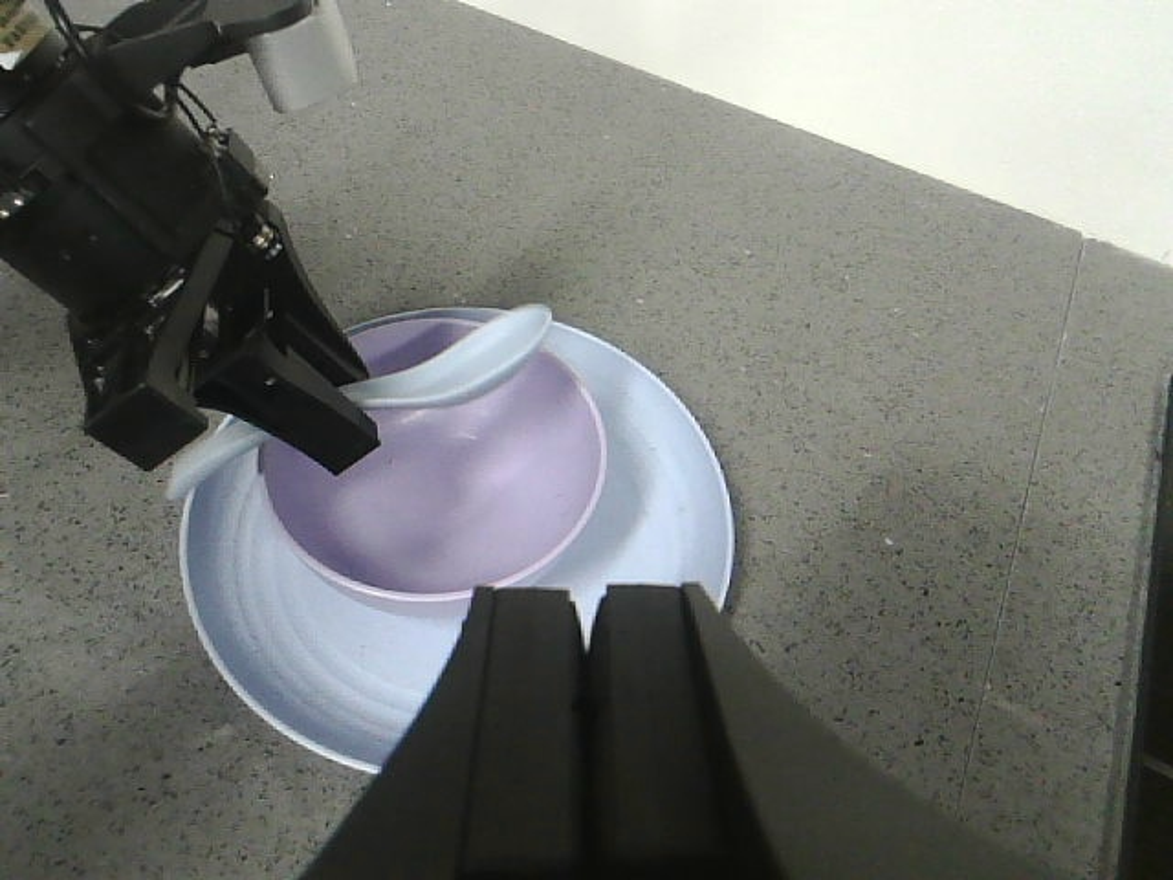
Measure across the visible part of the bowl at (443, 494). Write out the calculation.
Real size ≈ 12.5 cm
Endpoints: (293, 544), (603, 442)
Size in pixels = √((603 − 293)² + (544 − 442)²) = 326 px
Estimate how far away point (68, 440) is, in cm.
41.0
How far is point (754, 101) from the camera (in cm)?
63.7
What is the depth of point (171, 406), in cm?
23.6
